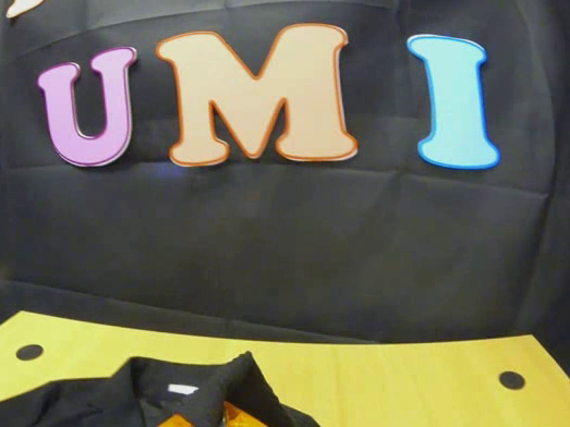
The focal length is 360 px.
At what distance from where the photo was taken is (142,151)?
632mm

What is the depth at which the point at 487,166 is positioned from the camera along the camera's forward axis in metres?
0.570

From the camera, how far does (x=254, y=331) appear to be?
2.180 feet

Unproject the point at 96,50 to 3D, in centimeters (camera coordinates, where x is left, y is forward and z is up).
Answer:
(35.1, 60.3, 40.7)

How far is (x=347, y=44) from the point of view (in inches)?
22.43

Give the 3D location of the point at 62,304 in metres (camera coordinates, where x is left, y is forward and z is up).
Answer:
(0.525, 0.712, -0.232)

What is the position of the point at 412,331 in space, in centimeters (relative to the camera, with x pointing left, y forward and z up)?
(-25.7, 63.1, -23.9)

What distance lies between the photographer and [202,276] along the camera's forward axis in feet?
2.146

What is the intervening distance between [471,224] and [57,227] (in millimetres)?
833

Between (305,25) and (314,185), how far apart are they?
33.3cm

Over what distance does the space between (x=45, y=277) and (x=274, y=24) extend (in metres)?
0.800

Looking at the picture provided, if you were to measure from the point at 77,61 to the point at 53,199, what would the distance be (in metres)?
0.354

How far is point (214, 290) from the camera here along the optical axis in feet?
2.153

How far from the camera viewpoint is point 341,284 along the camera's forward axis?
2.074ft

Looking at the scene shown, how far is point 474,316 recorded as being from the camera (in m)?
0.609

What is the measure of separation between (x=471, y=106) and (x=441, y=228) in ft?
0.839

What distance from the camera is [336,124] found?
0.595 meters

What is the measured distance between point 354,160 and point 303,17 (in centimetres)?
30.8
